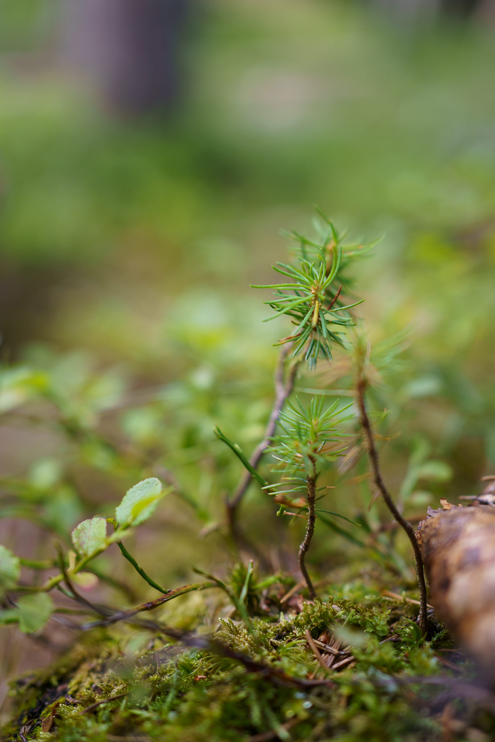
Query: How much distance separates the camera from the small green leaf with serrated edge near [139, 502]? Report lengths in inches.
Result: The distance between the lens and the small green leaf with serrated edge near [139, 502] is 6.3 inches.
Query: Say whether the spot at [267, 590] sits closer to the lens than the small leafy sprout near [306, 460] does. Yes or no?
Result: no
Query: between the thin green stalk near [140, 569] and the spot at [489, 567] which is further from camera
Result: Depth comparison of the thin green stalk near [140, 569] and the spot at [489, 567]: the farther is the thin green stalk near [140, 569].
